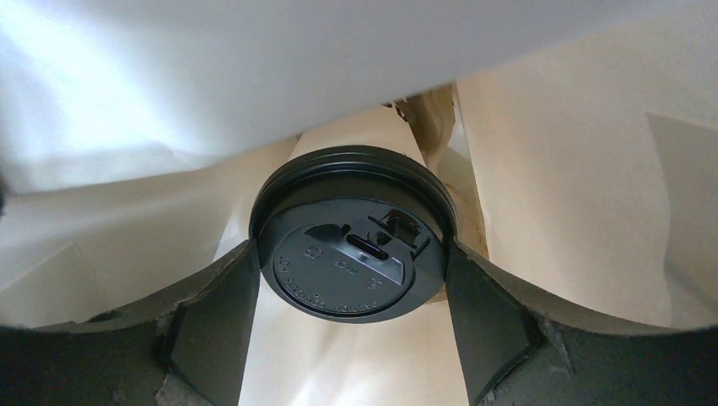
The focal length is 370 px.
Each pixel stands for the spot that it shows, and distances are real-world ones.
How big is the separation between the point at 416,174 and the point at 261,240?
0.061 metres

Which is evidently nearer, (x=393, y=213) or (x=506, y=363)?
(x=506, y=363)

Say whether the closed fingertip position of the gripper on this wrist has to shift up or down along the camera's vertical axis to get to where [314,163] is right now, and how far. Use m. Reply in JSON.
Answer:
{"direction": "up", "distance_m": 0.031}

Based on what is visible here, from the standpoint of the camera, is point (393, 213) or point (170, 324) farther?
point (393, 213)

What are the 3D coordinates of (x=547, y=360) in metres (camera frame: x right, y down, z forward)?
(0.035, 0.029, 0.067)

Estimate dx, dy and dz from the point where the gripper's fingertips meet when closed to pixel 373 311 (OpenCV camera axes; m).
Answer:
(0.009, 0.028, 0.003)

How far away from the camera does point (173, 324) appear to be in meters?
0.074

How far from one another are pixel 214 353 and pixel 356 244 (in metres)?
0.059

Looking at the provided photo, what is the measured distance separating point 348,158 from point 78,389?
0.094 m

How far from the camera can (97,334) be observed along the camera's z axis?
53 mm

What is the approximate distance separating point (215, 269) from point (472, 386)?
0.280 ft

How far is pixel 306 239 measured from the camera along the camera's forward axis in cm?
13.2

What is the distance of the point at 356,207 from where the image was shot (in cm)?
12.4

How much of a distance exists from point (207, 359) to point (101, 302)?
0.597 ft

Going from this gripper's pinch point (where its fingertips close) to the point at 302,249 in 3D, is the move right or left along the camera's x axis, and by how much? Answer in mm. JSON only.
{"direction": "left", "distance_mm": 18}

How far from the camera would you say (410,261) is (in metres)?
0.135

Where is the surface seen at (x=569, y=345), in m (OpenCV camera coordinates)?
(0.035, 0.023, 0.060)

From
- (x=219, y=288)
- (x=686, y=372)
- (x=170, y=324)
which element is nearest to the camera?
(x=686, y=372)

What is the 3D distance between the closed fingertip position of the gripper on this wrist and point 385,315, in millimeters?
33

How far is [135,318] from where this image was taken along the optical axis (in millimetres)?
70

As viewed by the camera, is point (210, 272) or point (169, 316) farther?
point (210, 272)

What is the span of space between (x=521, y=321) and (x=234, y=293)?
7.9 cm

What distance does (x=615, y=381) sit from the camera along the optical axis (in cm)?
5.4

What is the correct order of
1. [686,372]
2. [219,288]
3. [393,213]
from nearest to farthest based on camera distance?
1. [686,372]
2. [219,288]
3. [393,213]

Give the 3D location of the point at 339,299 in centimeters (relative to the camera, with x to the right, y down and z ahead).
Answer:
(-0.7, 3.9, 14.9)

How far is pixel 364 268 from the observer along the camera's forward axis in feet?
0.460

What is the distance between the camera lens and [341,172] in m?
0.128
